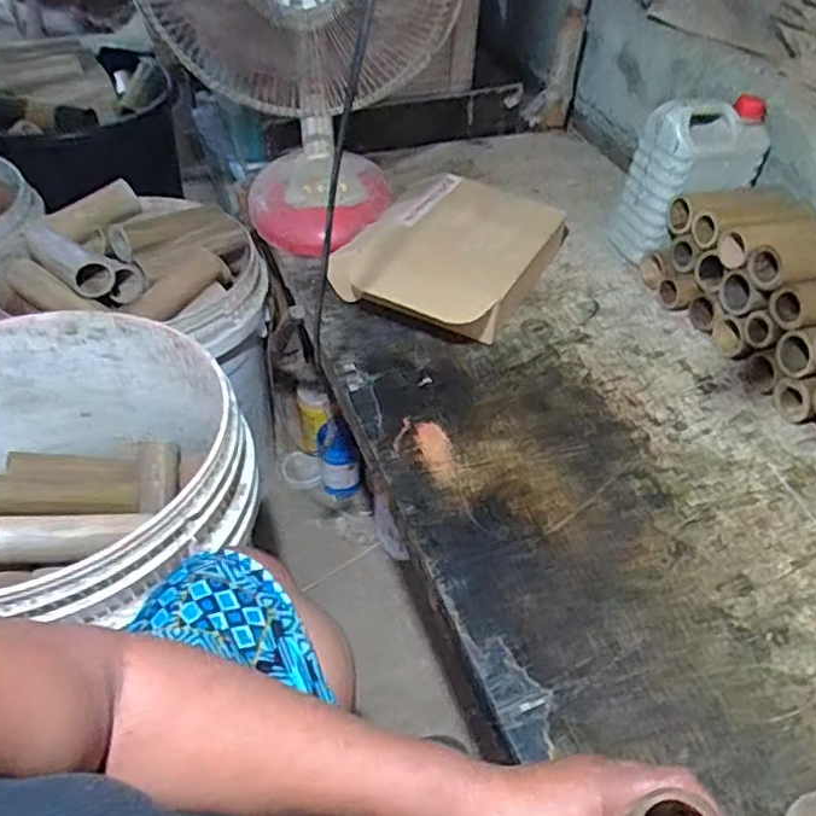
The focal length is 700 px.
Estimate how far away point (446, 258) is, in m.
0.95
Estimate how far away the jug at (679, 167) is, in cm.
104.8
